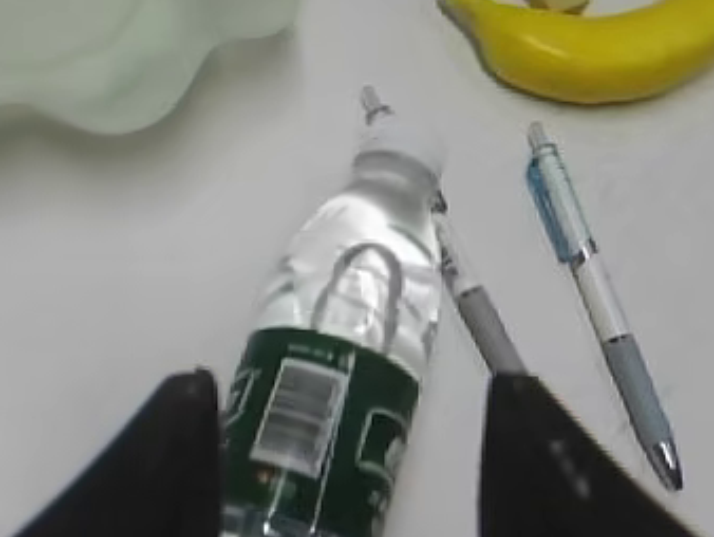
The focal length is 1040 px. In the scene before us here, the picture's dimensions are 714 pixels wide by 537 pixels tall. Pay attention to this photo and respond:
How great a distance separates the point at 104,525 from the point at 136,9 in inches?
13.81

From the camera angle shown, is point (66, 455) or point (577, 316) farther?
point (577, 316)

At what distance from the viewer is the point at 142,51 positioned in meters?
0.40

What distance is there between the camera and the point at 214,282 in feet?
1.23

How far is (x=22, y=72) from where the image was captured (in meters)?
0.39

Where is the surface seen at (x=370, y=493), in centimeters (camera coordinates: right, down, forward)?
(0.4, 6.4, 30.7)

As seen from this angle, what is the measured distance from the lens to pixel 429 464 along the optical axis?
1.205ft

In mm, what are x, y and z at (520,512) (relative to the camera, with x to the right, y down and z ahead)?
(16, 23, 103)

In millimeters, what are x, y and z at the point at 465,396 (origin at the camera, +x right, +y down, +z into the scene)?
(39, 45, 379)

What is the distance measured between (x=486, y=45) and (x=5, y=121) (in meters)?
0.19

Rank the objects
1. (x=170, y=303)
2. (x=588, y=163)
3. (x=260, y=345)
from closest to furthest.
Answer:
(x=260, y=345)
(x=170, y=303)
(x=588, y=163)

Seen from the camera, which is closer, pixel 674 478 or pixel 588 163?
pixel 674 478

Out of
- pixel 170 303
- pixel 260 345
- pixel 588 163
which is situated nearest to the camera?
pixel 260 345

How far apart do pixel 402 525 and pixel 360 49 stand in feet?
0.62

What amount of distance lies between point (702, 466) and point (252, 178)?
0.19m

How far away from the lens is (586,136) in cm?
43.3

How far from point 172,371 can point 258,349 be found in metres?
0.05

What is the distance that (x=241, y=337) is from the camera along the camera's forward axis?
0.37 metres

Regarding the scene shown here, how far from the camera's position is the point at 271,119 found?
0.41 meters

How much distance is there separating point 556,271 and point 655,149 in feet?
0.25

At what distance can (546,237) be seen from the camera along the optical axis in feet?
1.35

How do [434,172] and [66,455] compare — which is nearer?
[66,455]

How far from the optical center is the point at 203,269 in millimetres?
376
